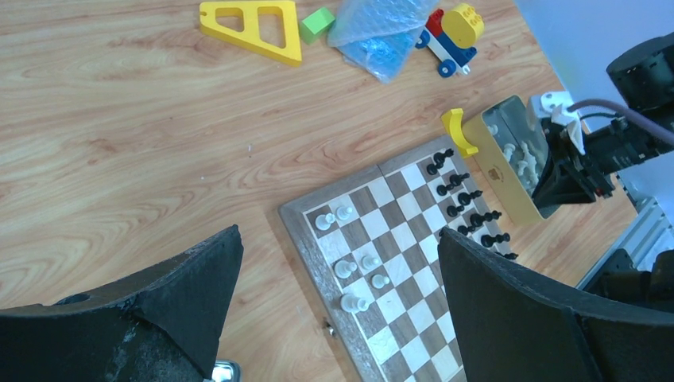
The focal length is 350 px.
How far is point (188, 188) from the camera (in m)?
0.37
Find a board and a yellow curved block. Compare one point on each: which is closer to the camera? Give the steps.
Board: pixel (399, 338), depth ≈ 39.0 cm
Yellow curved block: pixel (452, 117), depth ≈ 53.5 cm
Depths: 39.0 < 53.5
Answer: board
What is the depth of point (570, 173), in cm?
44.6
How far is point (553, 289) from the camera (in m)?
0.08
